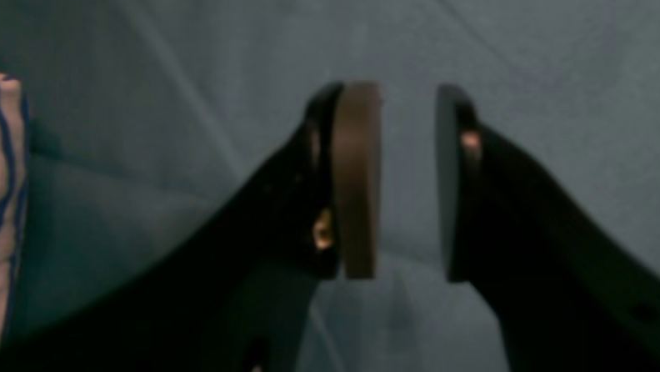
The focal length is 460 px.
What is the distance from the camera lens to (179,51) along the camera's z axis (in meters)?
0.213

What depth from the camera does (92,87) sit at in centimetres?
22.3

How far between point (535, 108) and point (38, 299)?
228mm

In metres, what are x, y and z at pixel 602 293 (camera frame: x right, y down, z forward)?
(0.034, 0.014, 0.054)

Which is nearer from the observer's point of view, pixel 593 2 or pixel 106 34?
pixel 593 2

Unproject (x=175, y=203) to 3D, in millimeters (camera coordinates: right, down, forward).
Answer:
(-65, 7, 211)

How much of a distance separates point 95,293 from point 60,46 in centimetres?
11.4

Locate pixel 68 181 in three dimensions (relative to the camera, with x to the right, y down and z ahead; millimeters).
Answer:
(-114, -3, 225)

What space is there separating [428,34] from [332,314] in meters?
0.122

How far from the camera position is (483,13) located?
17.8 centimetres

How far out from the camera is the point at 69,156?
0.225 meters

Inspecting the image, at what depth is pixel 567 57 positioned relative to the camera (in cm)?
16.9

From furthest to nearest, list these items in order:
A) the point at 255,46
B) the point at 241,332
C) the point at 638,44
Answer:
the point at 255,46, the point at 638,44, the point at 241,332

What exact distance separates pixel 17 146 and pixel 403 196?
0.150 m

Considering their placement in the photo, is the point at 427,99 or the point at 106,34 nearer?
the point at 427,99

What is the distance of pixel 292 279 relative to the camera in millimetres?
87

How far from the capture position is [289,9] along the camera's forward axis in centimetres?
20.0

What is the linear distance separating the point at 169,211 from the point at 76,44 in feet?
0.301

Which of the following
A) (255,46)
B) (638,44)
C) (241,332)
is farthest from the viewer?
(255,46)

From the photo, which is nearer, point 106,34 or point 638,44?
point 638,44

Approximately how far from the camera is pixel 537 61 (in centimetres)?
17.2

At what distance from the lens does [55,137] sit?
0.227m

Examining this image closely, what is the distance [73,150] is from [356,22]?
139mm
